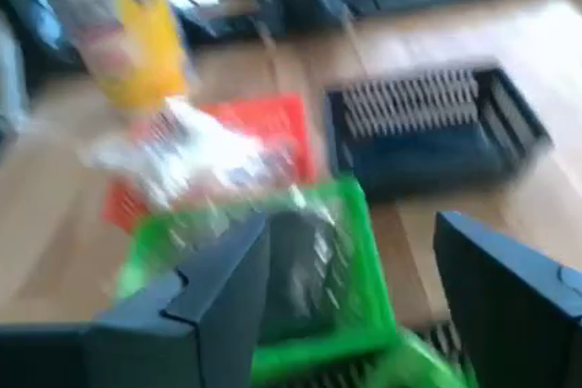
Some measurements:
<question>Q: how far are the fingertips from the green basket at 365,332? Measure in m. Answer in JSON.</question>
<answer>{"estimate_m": 0.13}</answer>
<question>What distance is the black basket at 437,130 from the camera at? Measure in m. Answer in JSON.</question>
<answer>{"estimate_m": 0.40}</answer>
